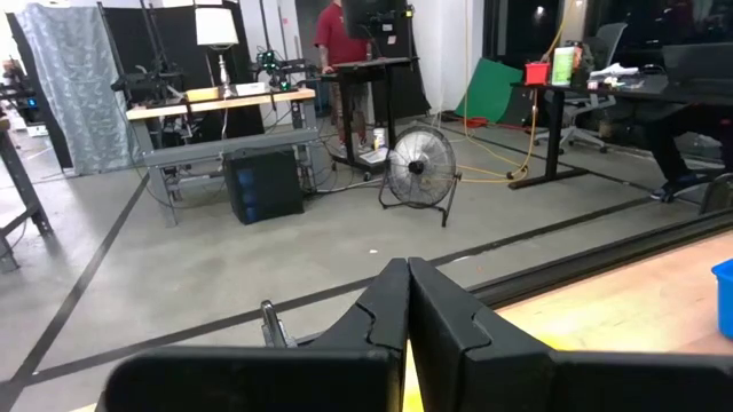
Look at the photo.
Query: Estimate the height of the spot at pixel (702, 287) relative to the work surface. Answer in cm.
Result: ~0.0 cm
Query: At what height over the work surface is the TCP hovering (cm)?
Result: ~18.1 cm
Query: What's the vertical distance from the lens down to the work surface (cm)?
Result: ~24.9 cm
